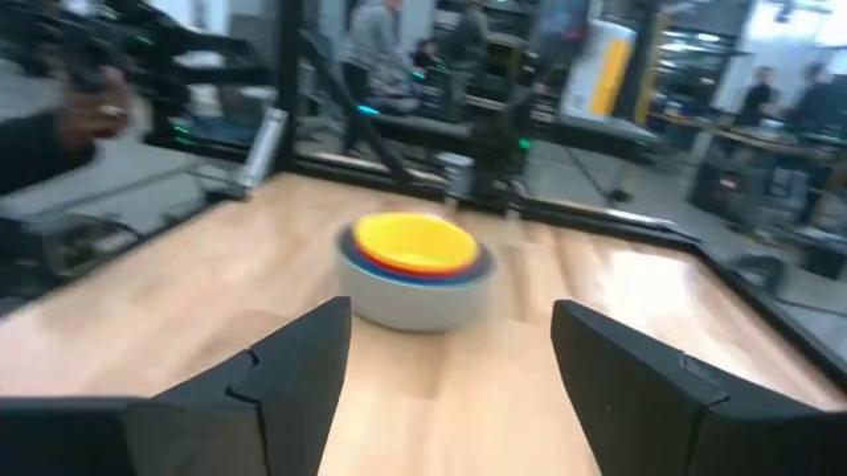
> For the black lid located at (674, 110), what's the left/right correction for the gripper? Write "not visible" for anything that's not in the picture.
not visible
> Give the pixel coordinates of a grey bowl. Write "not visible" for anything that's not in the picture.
(412, 303)
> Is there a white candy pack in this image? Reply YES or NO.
NO
